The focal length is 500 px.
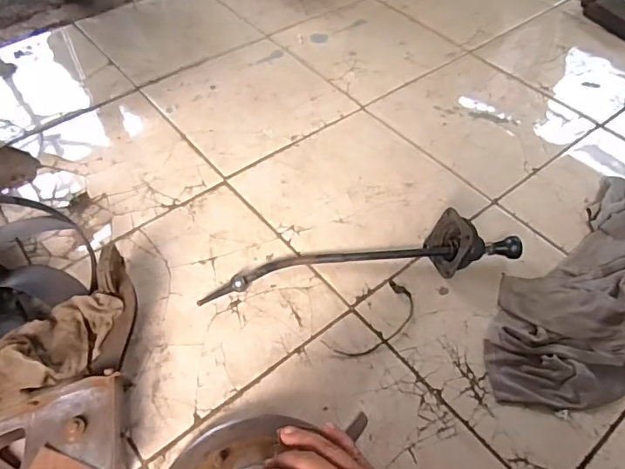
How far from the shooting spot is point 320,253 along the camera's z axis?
943 mm

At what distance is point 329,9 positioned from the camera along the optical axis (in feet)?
4.792

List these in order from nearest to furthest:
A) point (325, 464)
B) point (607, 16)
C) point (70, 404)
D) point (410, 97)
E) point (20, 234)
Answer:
1. point (325, 464)
2. point (70, 404)
3. point (20, 234)
4. point (410, 97)
5. point (607, 16)

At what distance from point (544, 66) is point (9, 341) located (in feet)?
4.361

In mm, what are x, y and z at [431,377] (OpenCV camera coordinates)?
(190, 229, 798)

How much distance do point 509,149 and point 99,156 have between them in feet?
2.955

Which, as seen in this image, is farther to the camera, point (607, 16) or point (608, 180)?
point (607, 16)

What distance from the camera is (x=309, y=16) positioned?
4.708ft

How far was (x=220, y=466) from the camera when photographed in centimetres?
68.3

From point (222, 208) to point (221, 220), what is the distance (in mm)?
29

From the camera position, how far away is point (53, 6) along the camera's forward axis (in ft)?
4.531

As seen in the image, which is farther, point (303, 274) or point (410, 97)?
point (410, 97)

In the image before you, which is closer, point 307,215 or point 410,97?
point 307,215

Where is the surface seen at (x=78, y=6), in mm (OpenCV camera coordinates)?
(-646, -630, 1380)

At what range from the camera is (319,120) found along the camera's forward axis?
1165 millimetres

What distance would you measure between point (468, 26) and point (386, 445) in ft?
3.843

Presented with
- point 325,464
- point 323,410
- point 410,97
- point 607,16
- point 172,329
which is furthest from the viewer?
point 607,16

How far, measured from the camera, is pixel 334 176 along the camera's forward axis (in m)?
1.063

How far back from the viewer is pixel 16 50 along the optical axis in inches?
49.57

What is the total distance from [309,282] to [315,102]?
1.644 feet

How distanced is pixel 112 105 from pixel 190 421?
77.5cm

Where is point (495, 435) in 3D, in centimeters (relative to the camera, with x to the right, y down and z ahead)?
(27.3, 29.9, 74.3)

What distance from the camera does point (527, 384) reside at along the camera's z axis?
79.2 cm
